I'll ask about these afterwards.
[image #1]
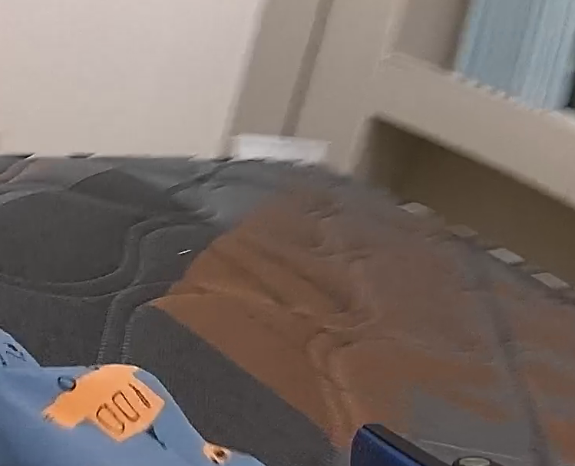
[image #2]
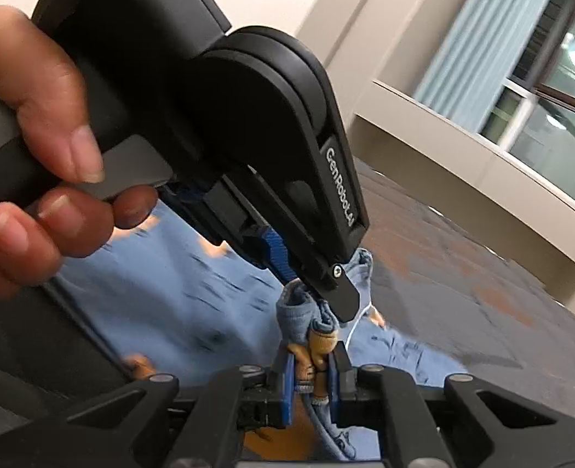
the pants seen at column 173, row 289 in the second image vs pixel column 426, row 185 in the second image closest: the pants seen at column 173, row 289 in the second image
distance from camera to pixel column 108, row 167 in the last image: 0.120 metres
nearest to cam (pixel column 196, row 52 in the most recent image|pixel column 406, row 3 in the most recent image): pixel column 196, row 52 in the most recent image
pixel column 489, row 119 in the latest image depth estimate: 2.321 metres
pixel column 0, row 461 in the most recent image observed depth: 0.050 metres
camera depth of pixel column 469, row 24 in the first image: 2.140 metres
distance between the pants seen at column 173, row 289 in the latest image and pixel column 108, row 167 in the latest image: 0.137 metres
